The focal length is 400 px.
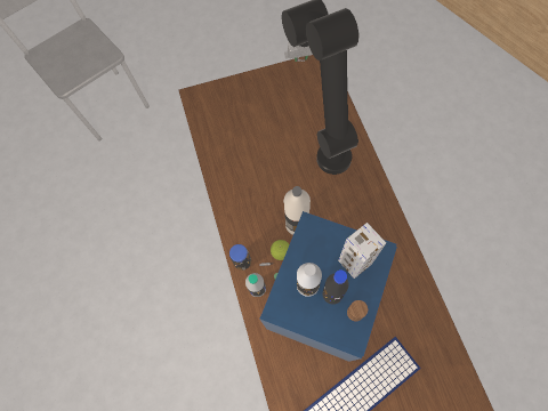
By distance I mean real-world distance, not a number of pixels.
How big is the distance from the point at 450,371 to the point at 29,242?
2.397 m

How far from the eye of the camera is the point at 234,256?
4.552 feet

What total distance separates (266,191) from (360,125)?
497 millimetres

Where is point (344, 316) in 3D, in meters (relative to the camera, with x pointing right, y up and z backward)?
(0.202, -0.319, -1.129)

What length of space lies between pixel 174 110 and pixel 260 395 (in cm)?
189.7

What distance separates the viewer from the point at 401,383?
129.8cm

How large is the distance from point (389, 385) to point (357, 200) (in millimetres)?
683

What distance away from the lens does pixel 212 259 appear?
2.383m

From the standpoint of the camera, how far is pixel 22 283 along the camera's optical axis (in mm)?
2391

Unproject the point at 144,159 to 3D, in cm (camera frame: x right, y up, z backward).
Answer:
(-83.1, 29.4, -267.3)

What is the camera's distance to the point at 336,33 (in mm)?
1140

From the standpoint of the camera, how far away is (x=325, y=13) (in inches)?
49.03

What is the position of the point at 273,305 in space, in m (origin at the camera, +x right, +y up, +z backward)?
(0.000, -0.290, -1.154)

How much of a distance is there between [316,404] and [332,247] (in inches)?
21.01

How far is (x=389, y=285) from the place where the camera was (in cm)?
144.0

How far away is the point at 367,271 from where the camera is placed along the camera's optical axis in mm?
1177

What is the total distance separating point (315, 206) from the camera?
157.9 cm

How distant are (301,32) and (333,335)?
902 mm
